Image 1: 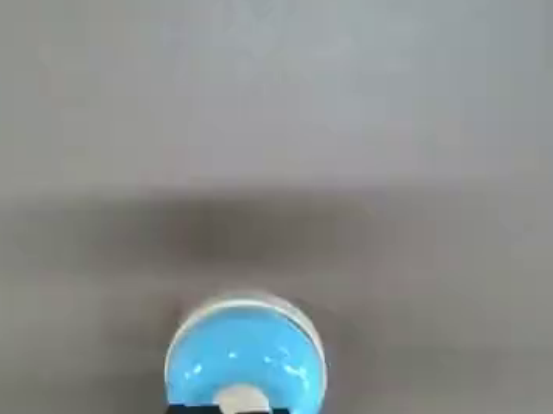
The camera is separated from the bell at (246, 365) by 8.0 inches.
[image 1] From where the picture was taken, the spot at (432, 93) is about 8.8 inches away.
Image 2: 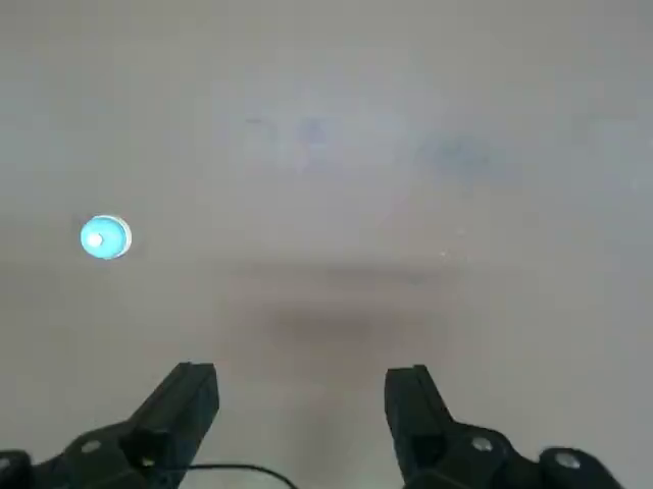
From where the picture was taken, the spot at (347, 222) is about 22.6 inches away.
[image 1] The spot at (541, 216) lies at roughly 9.0 inches from the camera.
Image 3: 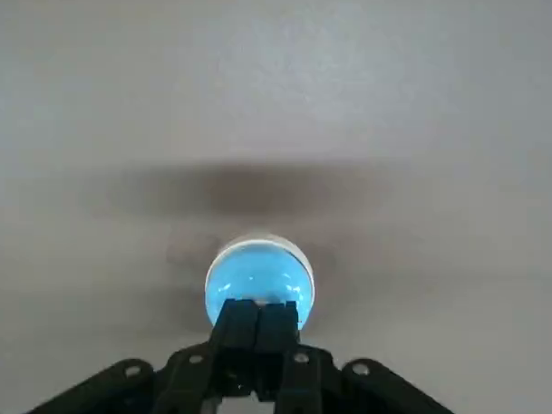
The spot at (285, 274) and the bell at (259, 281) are 0.6 inches apart.
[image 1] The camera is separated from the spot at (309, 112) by 8.8 inches.
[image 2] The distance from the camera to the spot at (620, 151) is 22.1 inches.
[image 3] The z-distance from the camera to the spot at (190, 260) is 8.2 inches.
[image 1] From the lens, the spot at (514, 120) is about 8.8 inches away.
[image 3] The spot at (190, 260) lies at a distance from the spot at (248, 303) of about 3.3 inches.
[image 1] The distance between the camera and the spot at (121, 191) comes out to 9.0 inches.
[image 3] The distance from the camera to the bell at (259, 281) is 7.0 inches.
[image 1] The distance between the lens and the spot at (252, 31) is 8.7 inches.
